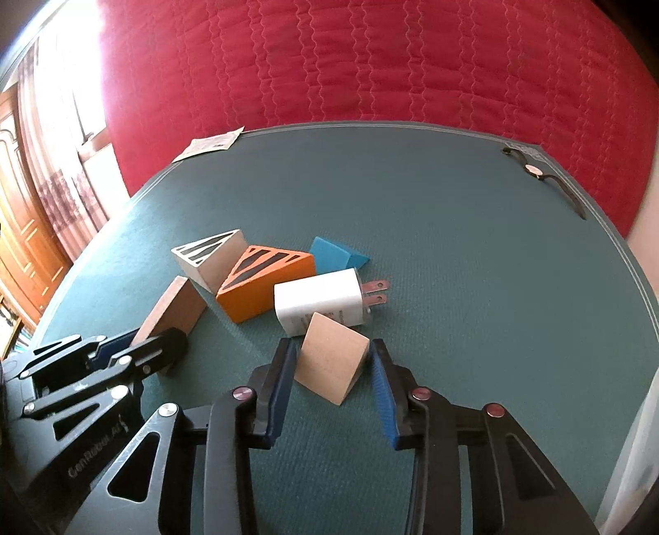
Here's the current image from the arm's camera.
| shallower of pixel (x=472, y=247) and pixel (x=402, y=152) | Pixel (x=472, y=247) |
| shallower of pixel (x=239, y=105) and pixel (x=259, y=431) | Pixel (x=259, y=431) |
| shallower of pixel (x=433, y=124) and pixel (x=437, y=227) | Pixel (x=437, y=227) |
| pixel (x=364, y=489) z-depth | 3 in |
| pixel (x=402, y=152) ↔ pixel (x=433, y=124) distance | 7 in |
